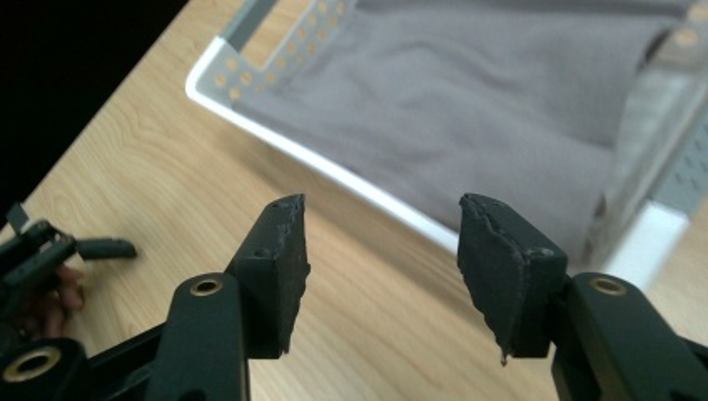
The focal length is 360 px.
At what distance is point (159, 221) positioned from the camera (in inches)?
12.35

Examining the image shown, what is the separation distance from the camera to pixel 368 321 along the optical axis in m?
0.210

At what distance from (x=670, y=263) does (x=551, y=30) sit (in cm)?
12.9

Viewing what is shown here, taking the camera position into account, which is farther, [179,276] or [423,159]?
[179,276]

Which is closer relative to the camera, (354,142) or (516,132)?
(516,132)

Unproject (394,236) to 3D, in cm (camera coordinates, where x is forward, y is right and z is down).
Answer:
(22.2, 2.6, 2.1)

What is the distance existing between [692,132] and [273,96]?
214mm

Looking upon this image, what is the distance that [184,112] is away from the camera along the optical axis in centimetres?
35.7

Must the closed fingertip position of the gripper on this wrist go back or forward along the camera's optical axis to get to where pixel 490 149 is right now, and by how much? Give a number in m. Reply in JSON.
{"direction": "forward", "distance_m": 0.070}

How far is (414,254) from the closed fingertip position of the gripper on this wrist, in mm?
107

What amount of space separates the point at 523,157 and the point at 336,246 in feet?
0.401

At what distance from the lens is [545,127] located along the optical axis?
7.05 inches

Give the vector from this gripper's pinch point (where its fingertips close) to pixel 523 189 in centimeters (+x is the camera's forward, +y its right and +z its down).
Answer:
(5.5, 7.0, -1.4)

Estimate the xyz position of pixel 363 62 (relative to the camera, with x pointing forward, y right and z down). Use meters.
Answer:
(0.253, 0.008, -0.097)

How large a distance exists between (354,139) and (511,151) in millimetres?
83

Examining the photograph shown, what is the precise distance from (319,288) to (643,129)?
0.201m

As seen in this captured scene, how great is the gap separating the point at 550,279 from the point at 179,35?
46.8cm

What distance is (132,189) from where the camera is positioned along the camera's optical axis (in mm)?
346

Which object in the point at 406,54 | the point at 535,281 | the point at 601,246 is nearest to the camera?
the point at 535,281

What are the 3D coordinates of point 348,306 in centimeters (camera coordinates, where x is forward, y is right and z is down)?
(21.8, -0.3, 6.3)

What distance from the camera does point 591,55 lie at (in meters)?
0.175

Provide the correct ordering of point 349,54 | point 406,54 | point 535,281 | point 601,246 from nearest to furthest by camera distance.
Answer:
point 535,281
point 601,246
point 406,54
point 349,54

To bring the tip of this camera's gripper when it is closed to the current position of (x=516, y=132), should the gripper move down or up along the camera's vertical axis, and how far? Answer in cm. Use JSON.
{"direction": "up", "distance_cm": 4.3}

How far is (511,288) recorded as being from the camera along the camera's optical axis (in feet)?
0.240

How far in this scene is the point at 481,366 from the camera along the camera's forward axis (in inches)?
7.06

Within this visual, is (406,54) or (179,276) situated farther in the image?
(179,276)

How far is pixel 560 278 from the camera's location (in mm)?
69
